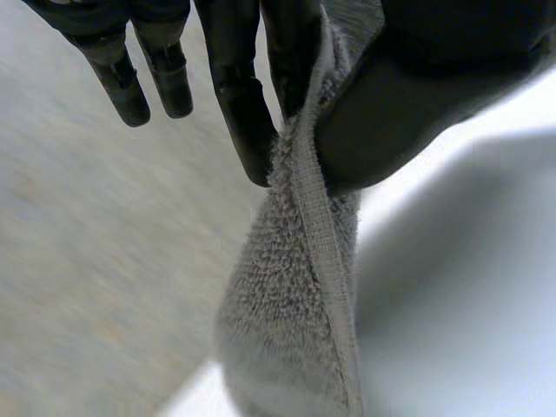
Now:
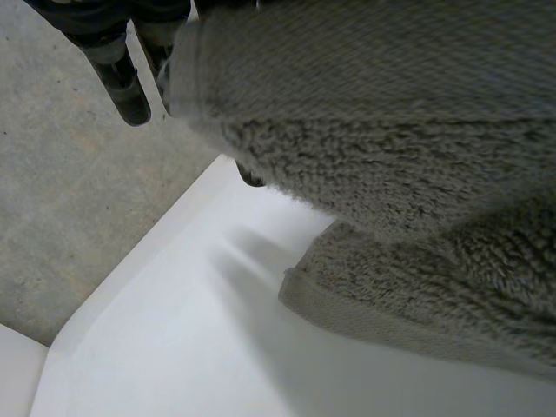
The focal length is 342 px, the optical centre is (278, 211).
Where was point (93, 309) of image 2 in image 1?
out of view
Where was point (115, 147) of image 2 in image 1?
[136, 340]
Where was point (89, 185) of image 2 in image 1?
[108, 377]
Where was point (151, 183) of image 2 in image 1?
[164, 373]
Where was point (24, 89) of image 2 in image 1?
[70, 295]
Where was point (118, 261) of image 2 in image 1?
out of view
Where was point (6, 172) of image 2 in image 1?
[38, 369]
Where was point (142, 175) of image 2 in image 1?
[157, 365]
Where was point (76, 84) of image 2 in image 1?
[112, 288]
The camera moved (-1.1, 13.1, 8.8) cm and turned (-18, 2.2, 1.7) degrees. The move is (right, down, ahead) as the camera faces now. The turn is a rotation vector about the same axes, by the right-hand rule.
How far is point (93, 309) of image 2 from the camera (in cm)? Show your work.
Same point in image 1: out of view, so can't triangulate
Depth ≈ 45.2 cm
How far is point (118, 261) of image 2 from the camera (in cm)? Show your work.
Same point in image 1: out of view, so can't triangulate
Depth ≈ 51.6 cm
